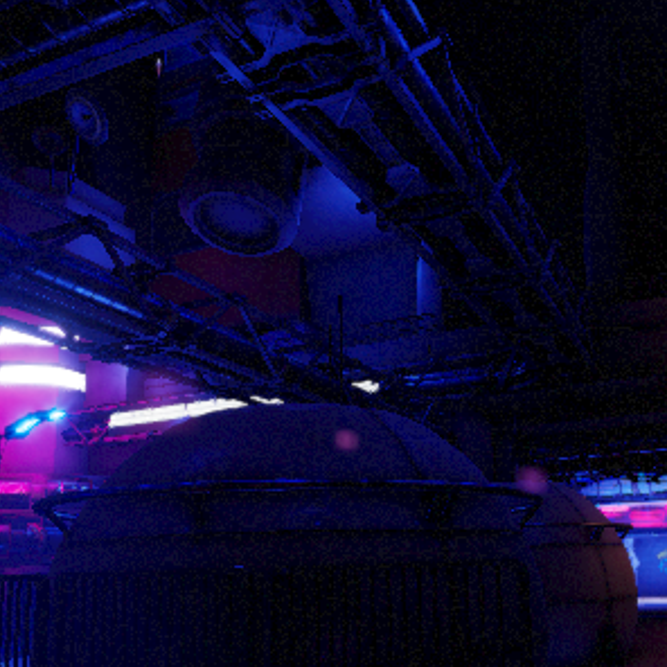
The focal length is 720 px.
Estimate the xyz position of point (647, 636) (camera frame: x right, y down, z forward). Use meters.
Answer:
(11.16, 10.72, 22.99)

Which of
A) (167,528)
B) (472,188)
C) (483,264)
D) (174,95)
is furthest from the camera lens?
(174,95)

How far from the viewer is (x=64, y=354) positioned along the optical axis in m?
48.6

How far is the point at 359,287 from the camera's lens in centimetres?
5014

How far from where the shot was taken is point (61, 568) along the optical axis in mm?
9458

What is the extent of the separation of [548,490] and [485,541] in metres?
11.7

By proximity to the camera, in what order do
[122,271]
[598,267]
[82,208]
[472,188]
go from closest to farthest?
[472,188], [122,271], [598,267], [82,208]

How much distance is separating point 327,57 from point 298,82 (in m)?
0.90

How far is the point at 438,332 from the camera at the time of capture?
39593mm

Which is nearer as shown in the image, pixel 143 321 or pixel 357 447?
pixel 357 447

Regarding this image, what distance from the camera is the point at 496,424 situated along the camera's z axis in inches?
1383

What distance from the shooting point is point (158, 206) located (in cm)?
6020

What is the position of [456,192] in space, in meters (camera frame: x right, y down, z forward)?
(2.82, -2.98, 16.50)

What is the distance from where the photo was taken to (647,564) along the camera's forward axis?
4795cm

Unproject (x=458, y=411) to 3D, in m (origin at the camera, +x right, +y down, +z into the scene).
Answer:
(6.56, 4.14, 36.49)

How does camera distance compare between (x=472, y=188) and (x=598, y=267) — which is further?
(x=598, y=267)

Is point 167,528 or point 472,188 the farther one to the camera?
point 472,188

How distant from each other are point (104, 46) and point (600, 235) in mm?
32041

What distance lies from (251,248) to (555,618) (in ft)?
91.6

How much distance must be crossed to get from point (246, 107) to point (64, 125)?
94.1 ft

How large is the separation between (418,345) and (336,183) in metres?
10.2

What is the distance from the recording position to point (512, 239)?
20005mm

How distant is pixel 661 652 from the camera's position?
746 inches
